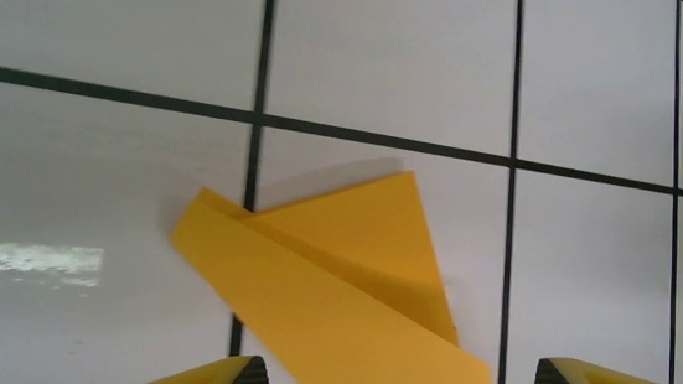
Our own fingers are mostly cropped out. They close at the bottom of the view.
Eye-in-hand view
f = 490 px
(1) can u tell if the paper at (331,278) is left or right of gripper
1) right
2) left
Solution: 2
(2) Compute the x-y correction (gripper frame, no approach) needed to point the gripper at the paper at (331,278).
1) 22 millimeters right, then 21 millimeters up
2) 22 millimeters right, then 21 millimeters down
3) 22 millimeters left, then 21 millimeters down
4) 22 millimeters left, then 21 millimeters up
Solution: 3
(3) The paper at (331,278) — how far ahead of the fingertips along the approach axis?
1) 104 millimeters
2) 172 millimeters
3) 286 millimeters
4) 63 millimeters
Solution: 4
